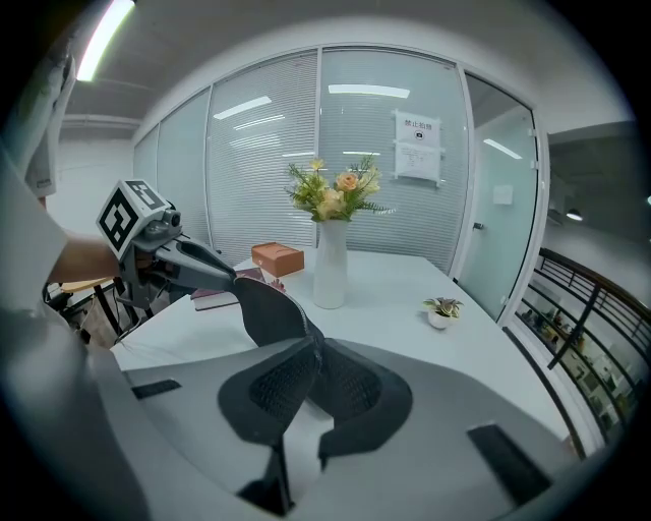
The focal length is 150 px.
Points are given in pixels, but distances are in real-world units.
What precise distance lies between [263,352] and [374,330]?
1.054 ft

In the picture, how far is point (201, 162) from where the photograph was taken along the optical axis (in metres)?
1.076

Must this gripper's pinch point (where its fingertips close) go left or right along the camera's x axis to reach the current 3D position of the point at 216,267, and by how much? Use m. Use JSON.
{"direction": "left", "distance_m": 0.135}

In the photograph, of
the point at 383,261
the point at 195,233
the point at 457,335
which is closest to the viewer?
the point at 457,335

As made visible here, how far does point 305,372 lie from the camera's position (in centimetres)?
8.8

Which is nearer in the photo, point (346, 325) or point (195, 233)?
point (346, 325)

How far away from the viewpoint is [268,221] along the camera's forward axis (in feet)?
3.870

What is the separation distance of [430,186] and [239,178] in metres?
1.471

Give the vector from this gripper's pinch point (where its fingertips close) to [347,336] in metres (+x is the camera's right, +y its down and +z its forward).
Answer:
(0.061, 0.112, 0.214)

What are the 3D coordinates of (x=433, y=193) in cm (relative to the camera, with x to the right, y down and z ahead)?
(77.9, -48.2, 88.8)

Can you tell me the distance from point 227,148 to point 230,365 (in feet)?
5.256

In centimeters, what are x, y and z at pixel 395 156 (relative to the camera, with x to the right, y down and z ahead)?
(48.2, -71.0, 84.8)

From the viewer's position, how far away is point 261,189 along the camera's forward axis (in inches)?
43.22

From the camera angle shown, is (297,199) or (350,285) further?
(350,285)

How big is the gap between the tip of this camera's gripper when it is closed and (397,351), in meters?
0.267

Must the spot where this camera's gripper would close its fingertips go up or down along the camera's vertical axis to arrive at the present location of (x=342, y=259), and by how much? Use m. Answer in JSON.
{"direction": "up", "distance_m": 0.059}

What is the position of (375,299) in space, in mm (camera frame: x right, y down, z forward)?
(164, 116, 455)

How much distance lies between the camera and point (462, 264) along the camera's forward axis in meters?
1.083

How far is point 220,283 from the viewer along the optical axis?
174mm

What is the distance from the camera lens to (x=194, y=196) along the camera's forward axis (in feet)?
3.979

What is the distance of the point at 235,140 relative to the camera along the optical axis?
0.976 meters

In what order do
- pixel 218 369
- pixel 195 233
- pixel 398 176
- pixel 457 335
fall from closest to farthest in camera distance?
1. pixel 218 369
2. pixel 457 335
3. pixel 398 176
4. pixel 195 233

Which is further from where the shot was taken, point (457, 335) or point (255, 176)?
point (255, 176)

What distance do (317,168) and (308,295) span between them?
35.7 centimetres

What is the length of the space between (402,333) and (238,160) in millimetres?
1525

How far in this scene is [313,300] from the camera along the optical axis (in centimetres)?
43.8

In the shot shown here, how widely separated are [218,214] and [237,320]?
1.319 metres
